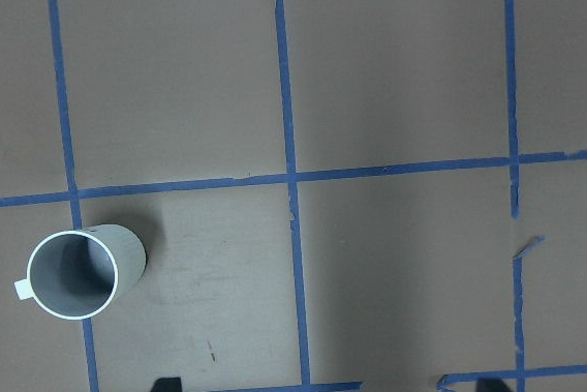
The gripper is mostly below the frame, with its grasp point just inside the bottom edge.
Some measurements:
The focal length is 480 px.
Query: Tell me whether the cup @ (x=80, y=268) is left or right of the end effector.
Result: It's left for the cup @ (x=80, y=268).
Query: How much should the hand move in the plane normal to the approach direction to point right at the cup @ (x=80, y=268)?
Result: Move 24.0 centimeters to the left and 3.6 centimeters down.
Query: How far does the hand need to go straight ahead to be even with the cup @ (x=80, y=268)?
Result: About 36.1 centimeters, forward only.
